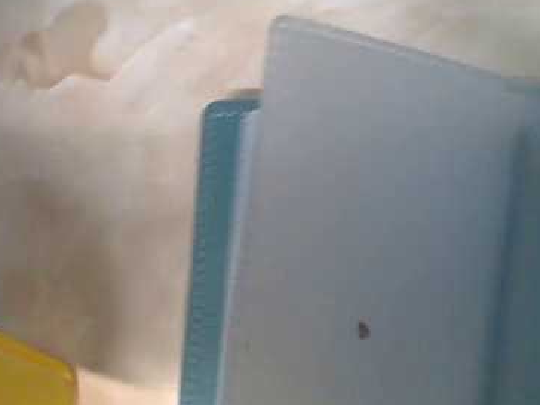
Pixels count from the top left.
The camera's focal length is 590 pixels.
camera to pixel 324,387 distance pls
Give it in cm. 9.7 centimetres.
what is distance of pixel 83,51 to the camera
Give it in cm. 18.2 centimetres.
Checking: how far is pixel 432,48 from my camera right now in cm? 13.4 centimetres.
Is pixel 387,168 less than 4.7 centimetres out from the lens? No.
